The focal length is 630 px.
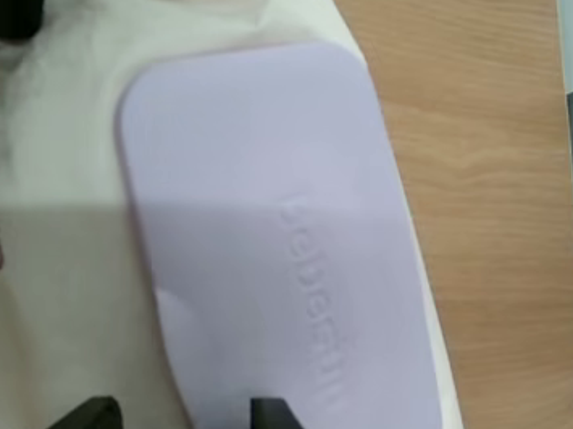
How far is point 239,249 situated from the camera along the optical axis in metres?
0.132

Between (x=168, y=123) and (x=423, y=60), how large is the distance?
189mm

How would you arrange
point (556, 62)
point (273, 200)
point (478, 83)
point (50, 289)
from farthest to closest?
1. point (556, 62)
2. point (478, 83)
3. point (273, 200)
4. point (50, 289)

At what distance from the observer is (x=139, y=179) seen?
0.404ft

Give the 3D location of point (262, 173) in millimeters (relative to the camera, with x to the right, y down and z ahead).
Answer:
(-5, -9, 139)

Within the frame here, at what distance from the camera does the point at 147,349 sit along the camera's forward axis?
12.1cm

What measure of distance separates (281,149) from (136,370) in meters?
0.058

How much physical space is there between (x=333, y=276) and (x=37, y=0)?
0.284 feet

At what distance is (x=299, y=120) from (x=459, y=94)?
0.173m

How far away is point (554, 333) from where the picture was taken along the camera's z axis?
31.0cm

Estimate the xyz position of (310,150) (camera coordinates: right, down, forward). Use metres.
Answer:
(0.005, -0.015, 0.148)

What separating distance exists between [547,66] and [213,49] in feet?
0.826

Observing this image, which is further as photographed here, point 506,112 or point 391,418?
point 506,112

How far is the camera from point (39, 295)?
0.116 m

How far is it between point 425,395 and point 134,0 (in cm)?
11.8

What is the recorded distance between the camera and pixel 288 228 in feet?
0.458

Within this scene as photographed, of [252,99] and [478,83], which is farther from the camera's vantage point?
[478,83]

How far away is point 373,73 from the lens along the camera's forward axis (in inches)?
10.72

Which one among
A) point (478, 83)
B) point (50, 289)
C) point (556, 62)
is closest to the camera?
point (50, 289)

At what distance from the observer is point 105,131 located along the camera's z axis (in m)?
0.123

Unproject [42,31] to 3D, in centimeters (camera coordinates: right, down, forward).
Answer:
(-5.1, -3.8, 13.0)

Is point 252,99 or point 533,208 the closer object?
point 252,99

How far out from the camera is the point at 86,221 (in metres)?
0.117
